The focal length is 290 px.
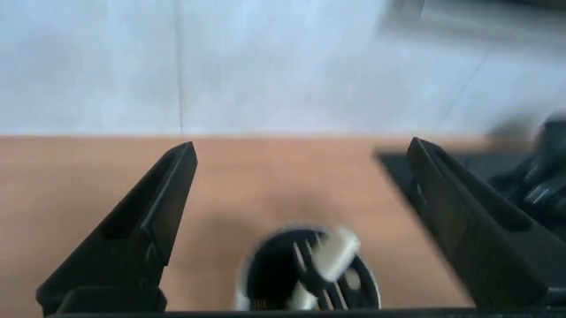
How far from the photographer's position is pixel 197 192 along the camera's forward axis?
0.55 m

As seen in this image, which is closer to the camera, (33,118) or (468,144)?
(33,118)

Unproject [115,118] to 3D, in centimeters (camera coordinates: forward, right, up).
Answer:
(59.5, -34.7, 9.2)

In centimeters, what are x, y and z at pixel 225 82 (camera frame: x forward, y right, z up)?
(61.0, -12.2, 17.0)

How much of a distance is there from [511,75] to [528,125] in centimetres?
32.9

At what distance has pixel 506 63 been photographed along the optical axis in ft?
2.58

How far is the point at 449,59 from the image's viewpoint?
0.73 meters

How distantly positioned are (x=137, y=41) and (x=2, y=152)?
301 mm

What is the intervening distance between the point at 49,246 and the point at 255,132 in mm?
450

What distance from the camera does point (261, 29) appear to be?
554 mm

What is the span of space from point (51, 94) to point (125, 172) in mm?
199

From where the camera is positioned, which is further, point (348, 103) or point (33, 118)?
point (348, 103)

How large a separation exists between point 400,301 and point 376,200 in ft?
0.73

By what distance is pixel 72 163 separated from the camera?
0.52 meters

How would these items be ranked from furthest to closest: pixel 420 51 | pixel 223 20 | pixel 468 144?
1. pixel 468 144
2. pixel 420 51
3. pixel 223 20

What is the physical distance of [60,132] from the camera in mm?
566

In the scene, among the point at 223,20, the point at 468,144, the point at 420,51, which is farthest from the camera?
the point at 468,144

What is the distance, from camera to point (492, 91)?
85.0cm

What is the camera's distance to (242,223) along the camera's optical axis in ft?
1.74

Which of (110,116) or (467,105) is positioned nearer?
(110,116)

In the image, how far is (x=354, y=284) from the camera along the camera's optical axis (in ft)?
1.00

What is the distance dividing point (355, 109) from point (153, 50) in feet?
1.62

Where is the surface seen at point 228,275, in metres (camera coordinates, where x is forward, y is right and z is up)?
(0.458, -0.086, -0.179)
